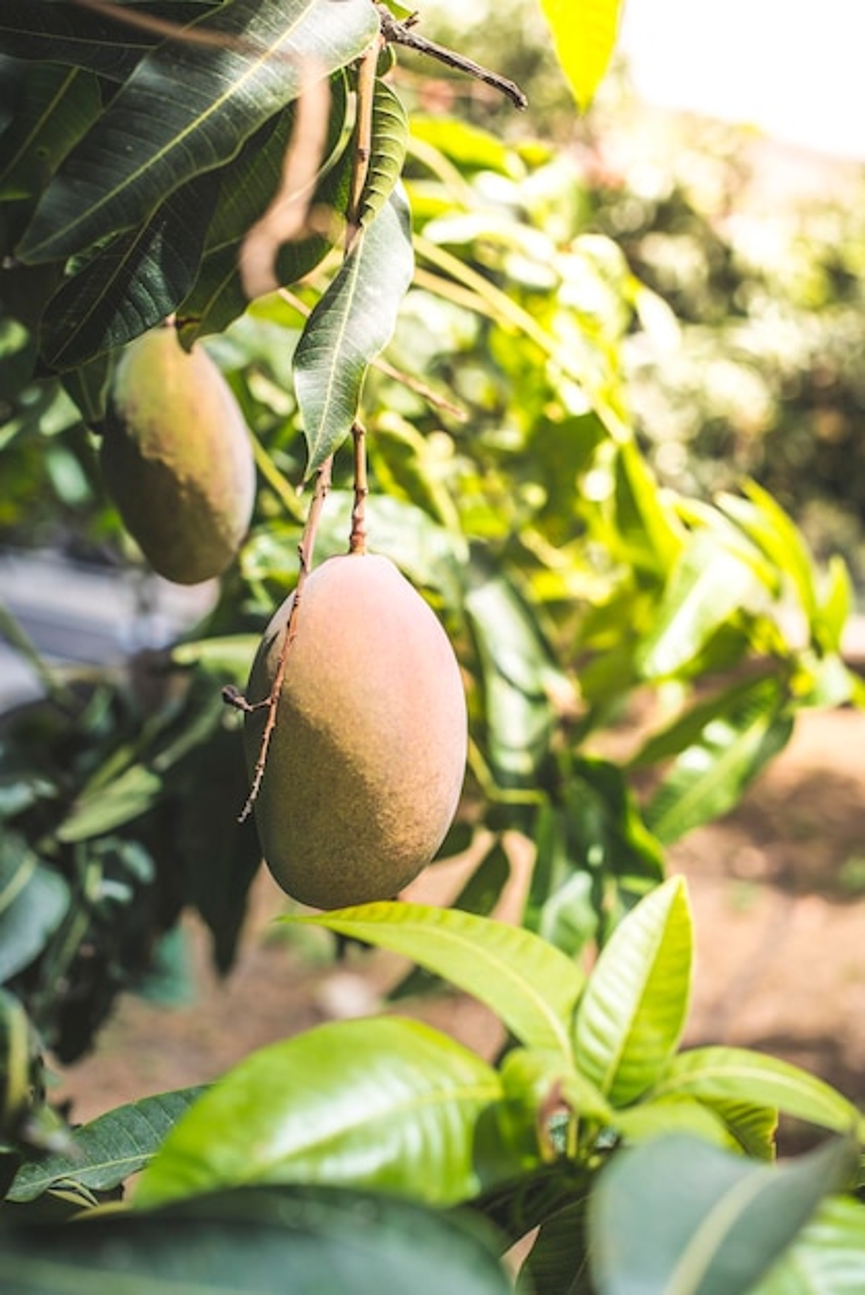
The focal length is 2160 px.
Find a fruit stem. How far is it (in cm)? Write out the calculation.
Pixel: (288, 638)
Opposite edges: (239, 820), (330, 460)
Size in the image = √((330 - 239)² + (820 - 460)²) = 371 px
True size ≈ 12.0 cm
Depth = focal length × true size / size in the image = 2160 × 12.0 / 371 = 69.9 cm
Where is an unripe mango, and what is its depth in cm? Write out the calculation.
Pixel: (356, 737)
Opposite edges: (348, 902), (365, 555)
Size in the image = √((365 - 348)² + (902 - 555)²) = 347 px
True size ≈ 11.6 cm
Depth = focal length × true size / size in the image = 2160 × 11.6 / 347 = 72.2 cm
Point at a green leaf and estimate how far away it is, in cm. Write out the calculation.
Pixel: (336, 1118)
Opposite edges: (162, 1147), (497, 1093)
Size in the image = √((497 - 162)² + (1147 - 1093)²) = 339 px
True size ≈ 9.0 cm
Depth = focal length × true size / size in the image = 2160 × 9.0 / 339 = 57.3 cm
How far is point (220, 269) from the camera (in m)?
0.78
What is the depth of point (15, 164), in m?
0.81
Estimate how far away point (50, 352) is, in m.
0.74
